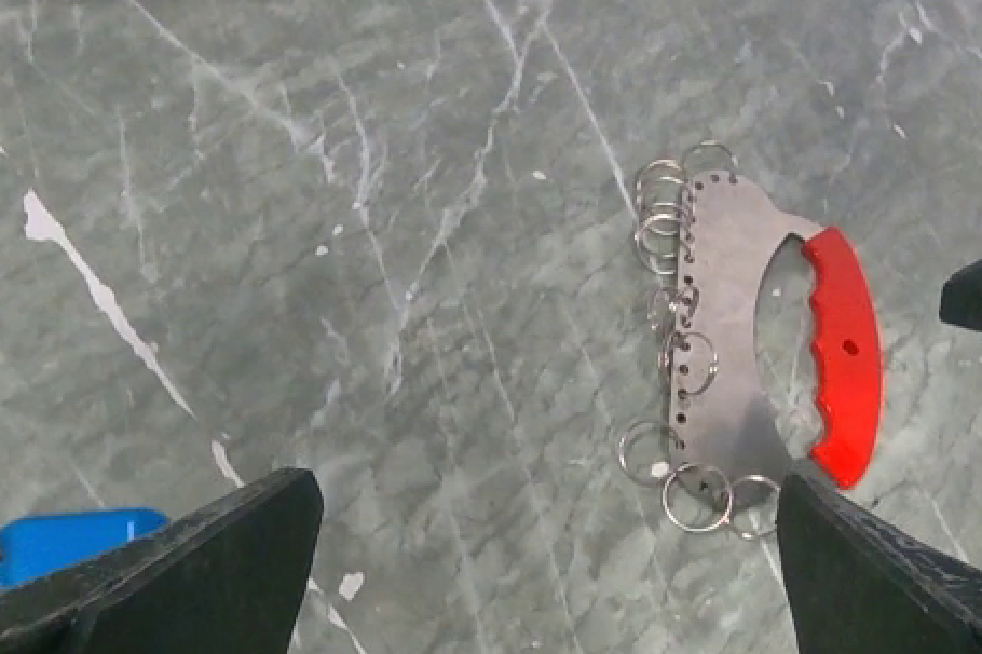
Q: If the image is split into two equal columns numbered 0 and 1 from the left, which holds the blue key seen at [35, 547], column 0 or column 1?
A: Column 0.
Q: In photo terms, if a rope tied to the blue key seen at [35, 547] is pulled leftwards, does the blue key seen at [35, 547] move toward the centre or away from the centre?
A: Away from the centre.
